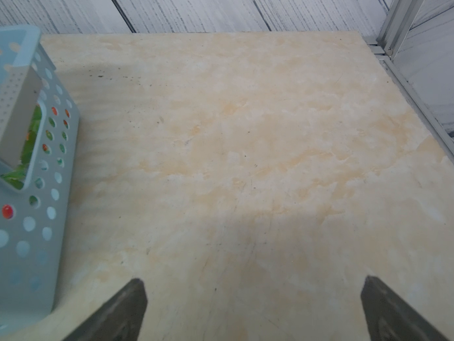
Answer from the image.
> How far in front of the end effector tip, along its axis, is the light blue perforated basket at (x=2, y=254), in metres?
0.011 m
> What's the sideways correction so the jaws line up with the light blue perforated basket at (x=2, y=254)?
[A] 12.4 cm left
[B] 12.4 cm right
A
